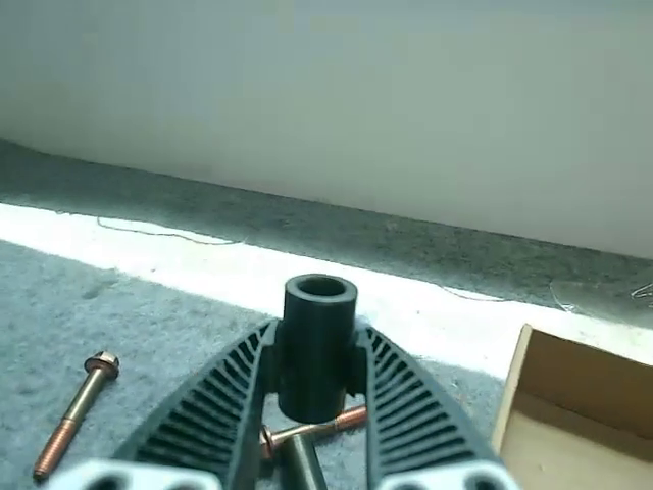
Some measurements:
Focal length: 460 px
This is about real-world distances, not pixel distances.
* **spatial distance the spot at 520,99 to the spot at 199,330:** 328 mm.
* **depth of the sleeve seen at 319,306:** 116 mm.
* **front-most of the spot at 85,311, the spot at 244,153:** The spot at 85,311.
